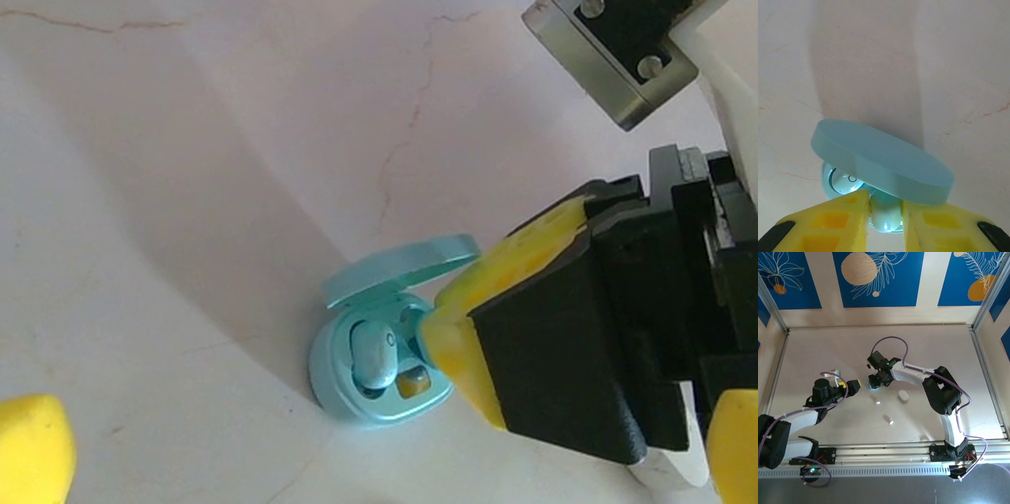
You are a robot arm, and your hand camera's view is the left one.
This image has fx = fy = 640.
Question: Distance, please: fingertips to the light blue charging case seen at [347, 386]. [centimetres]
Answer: 10

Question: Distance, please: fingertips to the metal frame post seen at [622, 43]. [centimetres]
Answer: 10

